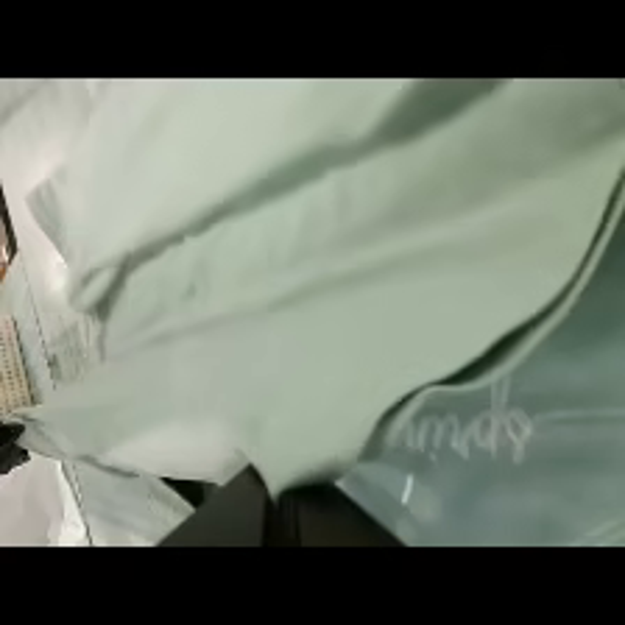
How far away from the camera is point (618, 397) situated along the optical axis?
21.1cm

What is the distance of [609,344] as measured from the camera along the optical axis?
20.9 cm

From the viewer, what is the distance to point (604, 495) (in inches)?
8.67

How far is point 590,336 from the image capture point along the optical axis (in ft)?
0.70

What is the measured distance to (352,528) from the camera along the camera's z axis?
5.48 inches
